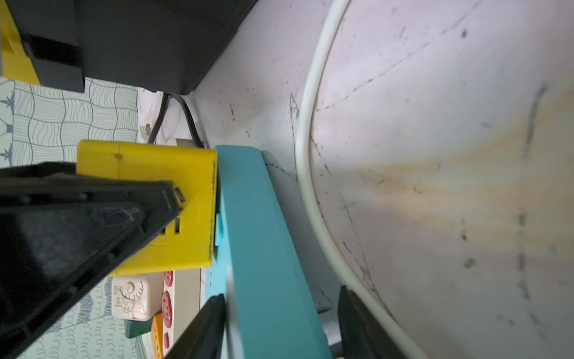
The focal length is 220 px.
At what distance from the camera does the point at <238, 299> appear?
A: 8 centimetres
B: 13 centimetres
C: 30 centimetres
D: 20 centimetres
A
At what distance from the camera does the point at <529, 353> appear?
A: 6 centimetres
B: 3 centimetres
A
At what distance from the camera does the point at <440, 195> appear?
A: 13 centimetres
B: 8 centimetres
B
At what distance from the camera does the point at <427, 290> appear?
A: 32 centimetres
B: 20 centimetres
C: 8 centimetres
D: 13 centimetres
C
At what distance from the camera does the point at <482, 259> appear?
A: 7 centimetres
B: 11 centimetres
A
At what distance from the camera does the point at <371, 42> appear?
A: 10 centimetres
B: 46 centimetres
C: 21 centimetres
A
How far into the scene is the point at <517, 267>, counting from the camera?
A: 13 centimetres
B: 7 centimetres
B
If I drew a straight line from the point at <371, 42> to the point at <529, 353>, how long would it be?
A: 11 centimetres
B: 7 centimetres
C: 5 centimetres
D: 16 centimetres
A
